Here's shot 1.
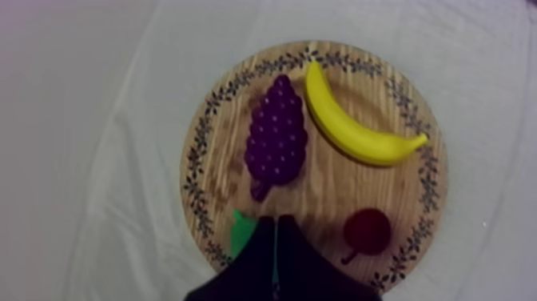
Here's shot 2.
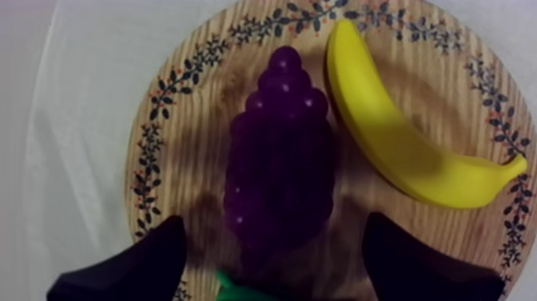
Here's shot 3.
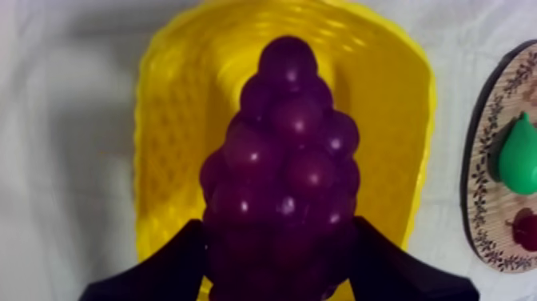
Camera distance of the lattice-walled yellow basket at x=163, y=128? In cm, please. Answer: about 19.6 centimeters
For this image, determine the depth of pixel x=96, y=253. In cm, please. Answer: about 30.8 centimeters
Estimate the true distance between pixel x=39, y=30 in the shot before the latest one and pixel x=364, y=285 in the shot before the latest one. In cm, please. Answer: about 40.2 centimeters
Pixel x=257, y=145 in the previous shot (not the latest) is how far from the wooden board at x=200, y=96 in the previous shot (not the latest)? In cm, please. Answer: about 7.3 centimeters
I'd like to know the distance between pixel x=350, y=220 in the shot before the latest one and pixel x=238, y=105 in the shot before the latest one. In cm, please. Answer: about 11.2 centimeters
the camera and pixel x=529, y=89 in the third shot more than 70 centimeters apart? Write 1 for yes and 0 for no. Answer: 0
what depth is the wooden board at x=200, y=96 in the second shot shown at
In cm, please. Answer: about 21.8 centimeters
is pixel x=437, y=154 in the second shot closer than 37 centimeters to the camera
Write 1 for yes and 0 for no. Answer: 1
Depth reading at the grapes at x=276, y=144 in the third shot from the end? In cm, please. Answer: about 33.6 centimeters
